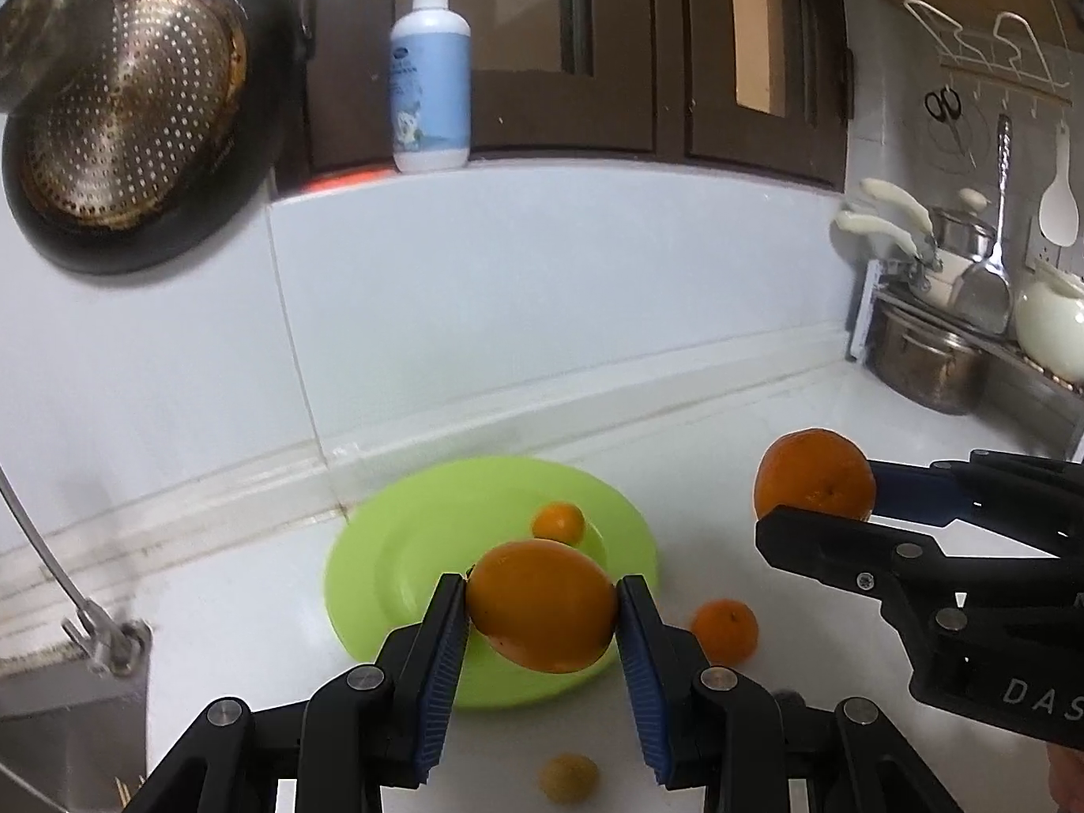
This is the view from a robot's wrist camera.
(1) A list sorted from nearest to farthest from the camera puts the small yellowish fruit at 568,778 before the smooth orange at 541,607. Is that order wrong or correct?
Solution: wrong
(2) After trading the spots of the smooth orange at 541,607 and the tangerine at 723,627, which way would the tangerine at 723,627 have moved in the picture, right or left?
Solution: left
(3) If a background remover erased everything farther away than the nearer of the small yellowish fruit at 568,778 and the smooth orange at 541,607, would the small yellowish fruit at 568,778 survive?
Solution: no
